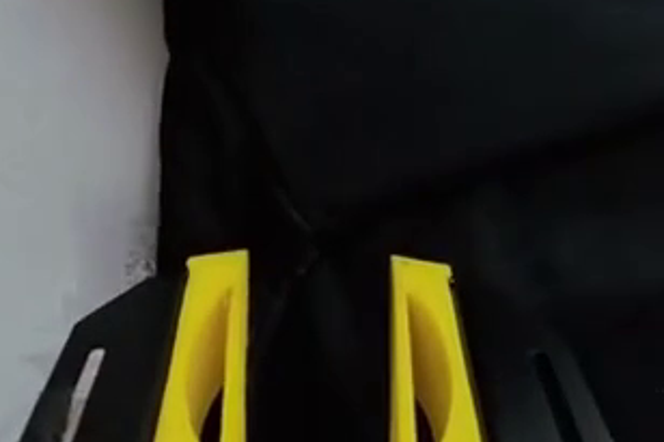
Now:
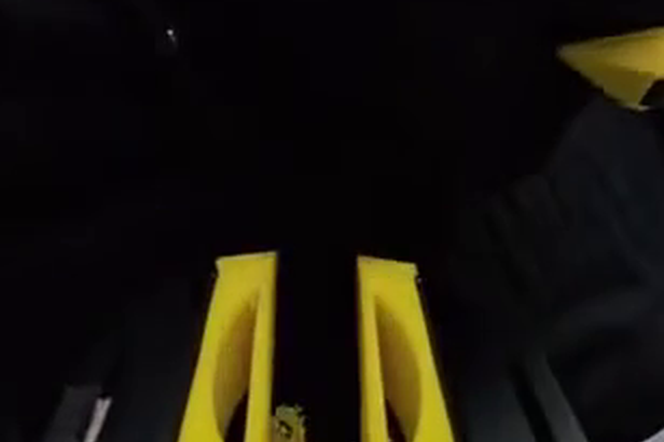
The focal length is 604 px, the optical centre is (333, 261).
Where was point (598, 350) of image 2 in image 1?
out of view
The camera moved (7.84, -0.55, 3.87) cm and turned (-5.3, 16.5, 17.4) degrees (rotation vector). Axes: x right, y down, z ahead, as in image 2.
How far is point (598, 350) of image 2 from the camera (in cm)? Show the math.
Match in image 1: out of view, so can't triangulate
Estimated depth ~ 28.7 cm
